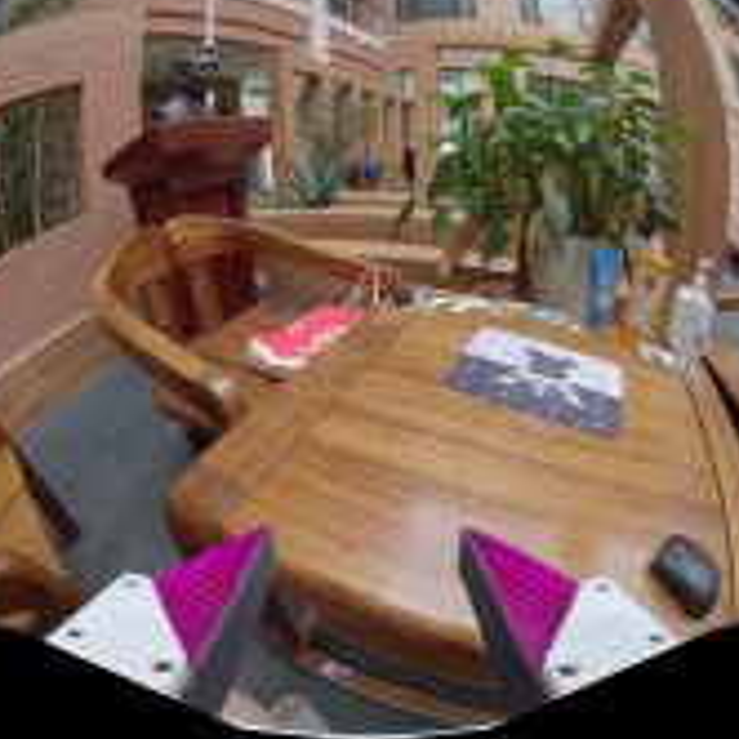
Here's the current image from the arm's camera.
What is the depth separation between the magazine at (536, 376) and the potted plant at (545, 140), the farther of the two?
Approximately 34.4cm.

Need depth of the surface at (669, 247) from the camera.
Approximately 130.6cm.

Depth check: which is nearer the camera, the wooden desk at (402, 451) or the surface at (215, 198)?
The wooden desk at (402, 451).

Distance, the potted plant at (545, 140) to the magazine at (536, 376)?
Approximately 78.7cm.

